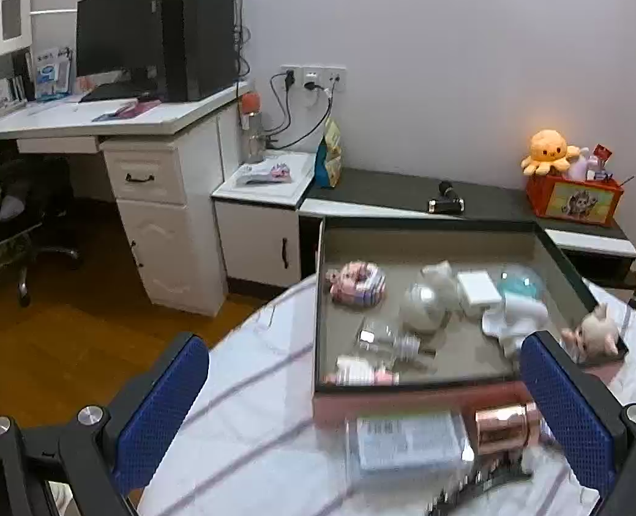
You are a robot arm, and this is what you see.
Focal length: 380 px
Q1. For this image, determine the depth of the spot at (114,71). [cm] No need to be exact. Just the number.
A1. 133

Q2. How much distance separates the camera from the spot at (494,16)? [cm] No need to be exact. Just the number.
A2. 98

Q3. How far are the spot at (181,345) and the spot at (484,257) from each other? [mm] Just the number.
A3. 432

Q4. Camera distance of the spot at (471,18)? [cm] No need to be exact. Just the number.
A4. 101

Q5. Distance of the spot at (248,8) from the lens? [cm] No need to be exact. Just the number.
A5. 117

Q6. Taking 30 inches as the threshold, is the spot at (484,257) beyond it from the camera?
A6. nope

